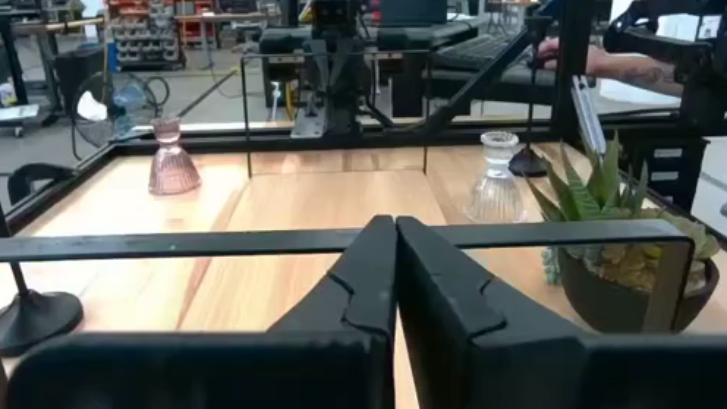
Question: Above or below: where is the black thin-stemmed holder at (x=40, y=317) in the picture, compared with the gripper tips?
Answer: below

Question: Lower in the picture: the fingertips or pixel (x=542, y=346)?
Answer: pixel (x=542, y=346)

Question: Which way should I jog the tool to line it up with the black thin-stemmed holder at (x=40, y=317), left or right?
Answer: left

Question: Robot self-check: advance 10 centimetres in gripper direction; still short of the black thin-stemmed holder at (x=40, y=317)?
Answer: yes

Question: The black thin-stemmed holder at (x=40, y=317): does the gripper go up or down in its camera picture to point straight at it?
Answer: down

